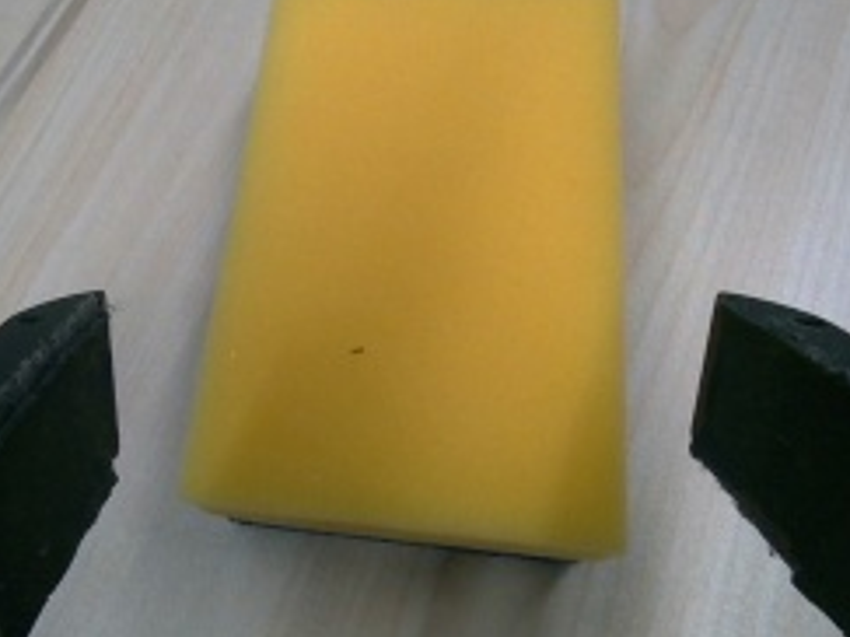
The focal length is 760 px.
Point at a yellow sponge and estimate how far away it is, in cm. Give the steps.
Position in the image: (407, 404)
Endpoints: (225, 266), (620, 266)
Span in pixels = 620 − 225 = 395 px
Real span ≈ 6.8 cm
Distance = focal length × real span ÷ span in pixels = 760 × 6.8 ÷ 395 = 13.1 cm
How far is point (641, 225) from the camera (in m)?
0.17
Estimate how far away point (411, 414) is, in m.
0.12
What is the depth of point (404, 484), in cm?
11.7
